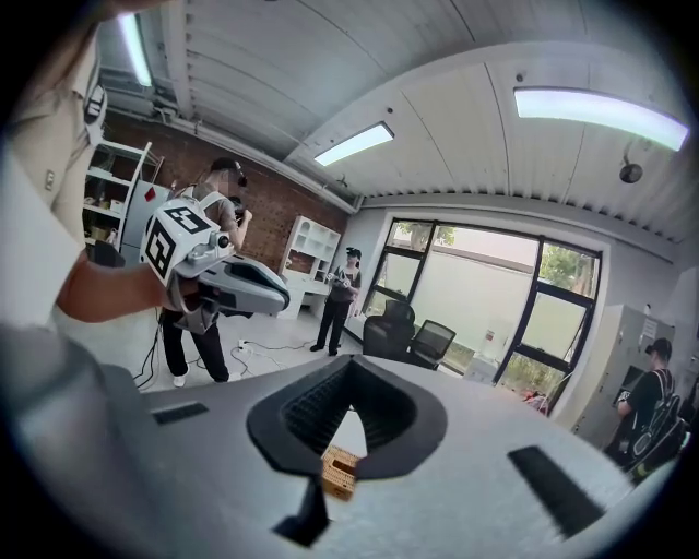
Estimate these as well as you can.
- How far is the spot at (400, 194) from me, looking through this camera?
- approximately 289.2 centimeters
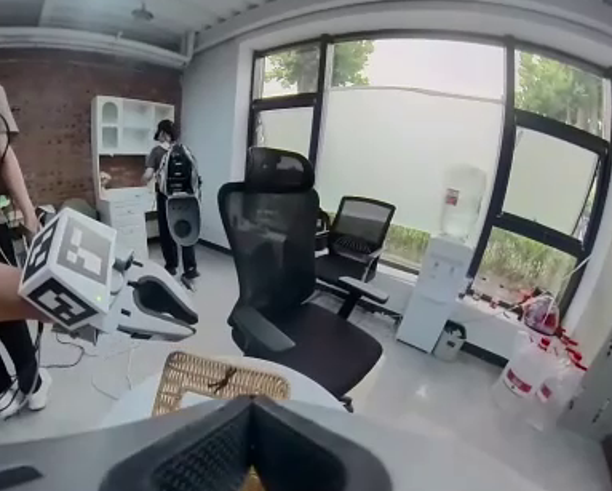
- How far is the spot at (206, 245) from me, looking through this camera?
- approximately 325.2 centimeters
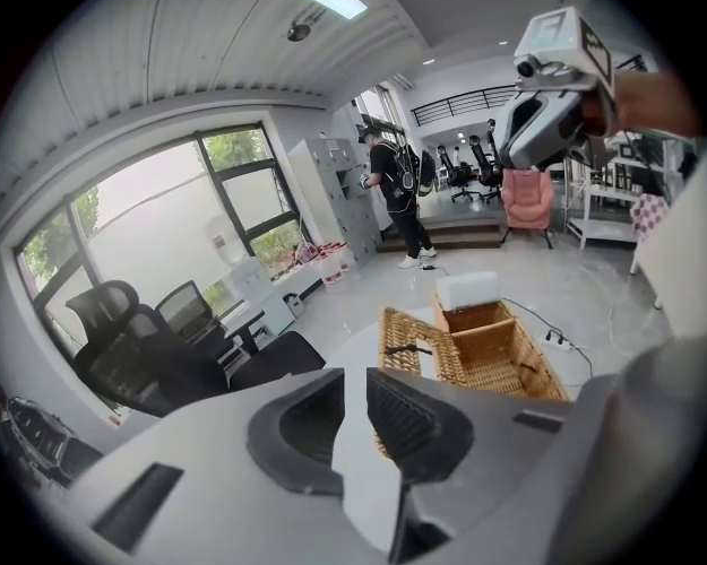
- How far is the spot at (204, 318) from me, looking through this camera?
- approximately 125.1 centimeters
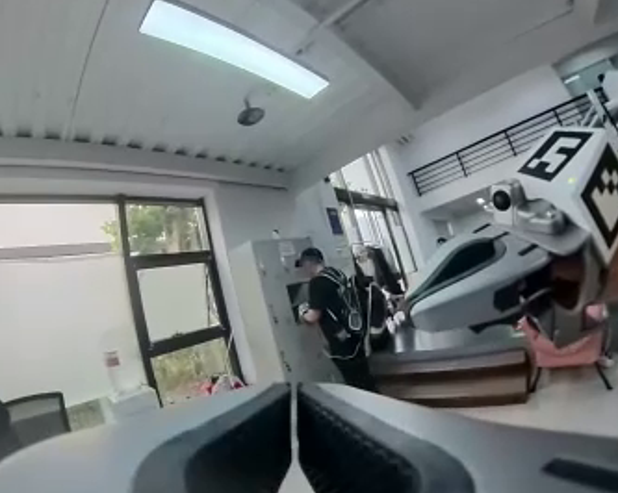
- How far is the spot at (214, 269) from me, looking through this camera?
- approximately 291.4 centimeters
